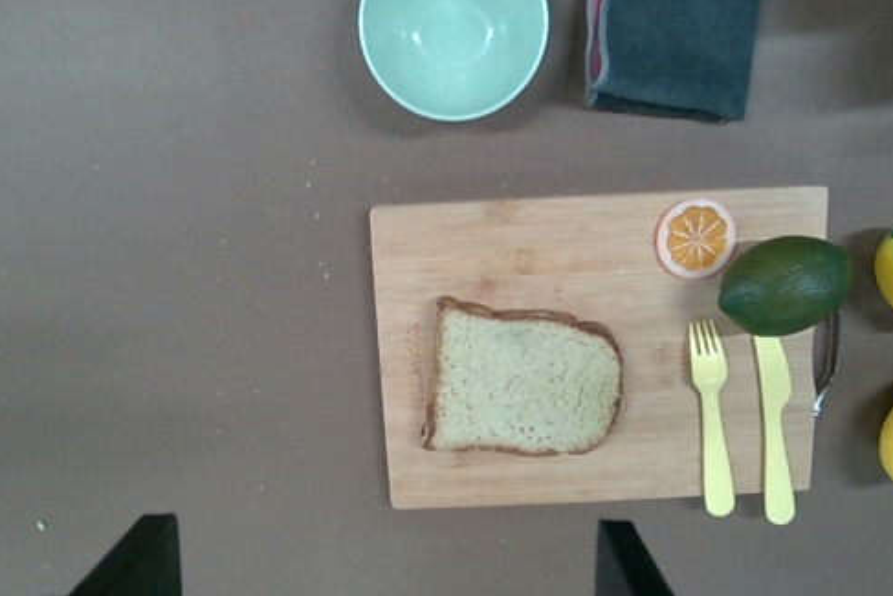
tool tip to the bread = 36.4 centimeters
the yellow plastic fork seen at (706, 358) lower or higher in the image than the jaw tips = higher
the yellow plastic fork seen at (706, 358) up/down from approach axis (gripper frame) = 4.1 centimeters down
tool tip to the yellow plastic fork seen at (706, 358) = 41.2 centimeters
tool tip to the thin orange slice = 40.5 centimeters
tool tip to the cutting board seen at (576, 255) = 37.8 centimeters
